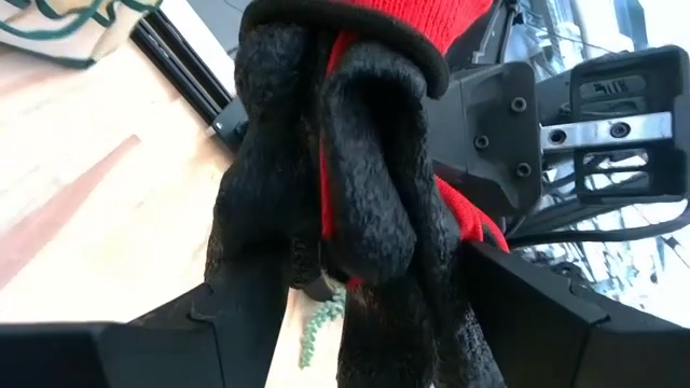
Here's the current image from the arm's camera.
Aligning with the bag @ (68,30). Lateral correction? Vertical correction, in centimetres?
Left: 23.2 cm, up: 8.6 cm.
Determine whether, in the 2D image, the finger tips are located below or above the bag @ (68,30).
Below.
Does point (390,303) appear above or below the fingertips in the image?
Below.
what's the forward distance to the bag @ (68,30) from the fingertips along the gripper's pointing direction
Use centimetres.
20.5 cm.
